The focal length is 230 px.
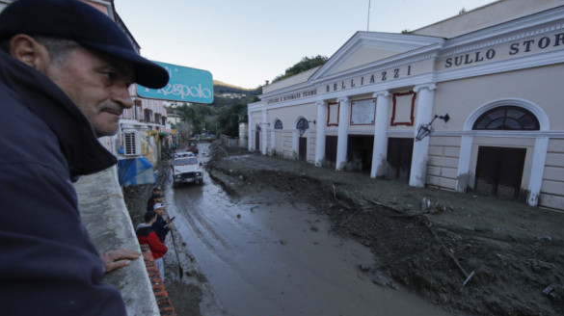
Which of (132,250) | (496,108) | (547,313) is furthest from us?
(496,108)

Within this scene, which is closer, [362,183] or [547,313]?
[547,313]

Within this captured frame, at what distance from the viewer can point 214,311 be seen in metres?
4.46

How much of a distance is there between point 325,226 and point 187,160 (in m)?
9.48

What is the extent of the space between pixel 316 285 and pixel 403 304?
169 centimetres

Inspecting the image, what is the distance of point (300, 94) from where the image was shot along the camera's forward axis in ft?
57.9

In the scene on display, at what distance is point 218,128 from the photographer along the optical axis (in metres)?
48.0

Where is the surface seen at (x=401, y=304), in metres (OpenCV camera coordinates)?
(2.30, 2.81, 4.40)

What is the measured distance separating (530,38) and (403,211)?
6886 mm

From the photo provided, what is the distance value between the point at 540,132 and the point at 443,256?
19.4 ft

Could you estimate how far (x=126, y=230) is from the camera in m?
2.63

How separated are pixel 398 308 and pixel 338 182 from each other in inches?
267

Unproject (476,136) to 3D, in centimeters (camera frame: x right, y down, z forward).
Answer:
(739, -82, 857)

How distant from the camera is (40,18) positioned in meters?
0.94

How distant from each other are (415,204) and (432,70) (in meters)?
5.73

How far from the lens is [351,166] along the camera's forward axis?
1432 centimetres

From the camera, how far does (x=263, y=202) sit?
10.1 m

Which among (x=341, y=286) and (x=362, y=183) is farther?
(x=362, y=183)

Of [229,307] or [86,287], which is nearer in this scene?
[86,287]

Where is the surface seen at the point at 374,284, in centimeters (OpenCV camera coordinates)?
(200, 271, 495)

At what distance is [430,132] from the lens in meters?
9.77

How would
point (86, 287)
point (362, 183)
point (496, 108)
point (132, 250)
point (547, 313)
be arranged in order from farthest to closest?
point (362, 183)
point (496, 108)
point (547, 313)
point (132, 250)
point (86, 287)

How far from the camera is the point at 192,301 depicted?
470cm
